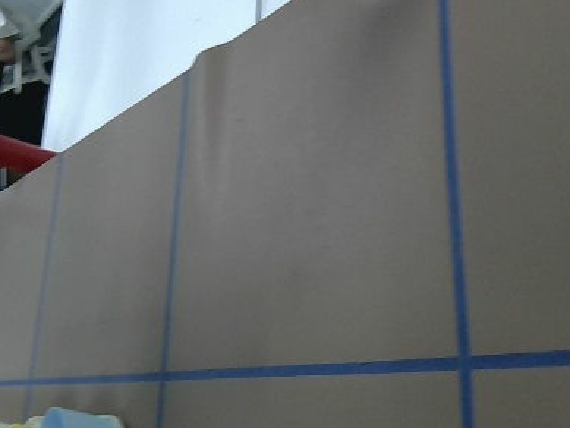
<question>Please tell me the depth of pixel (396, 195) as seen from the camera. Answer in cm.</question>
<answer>56.8</answer>
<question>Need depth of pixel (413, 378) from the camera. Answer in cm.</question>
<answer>51.1</answer>
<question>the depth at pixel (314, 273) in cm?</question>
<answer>62.0</answer>
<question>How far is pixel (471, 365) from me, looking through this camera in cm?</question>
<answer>47.9</answer>
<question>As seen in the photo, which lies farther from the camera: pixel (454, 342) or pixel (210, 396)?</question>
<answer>pixel (210, 396)</answer>
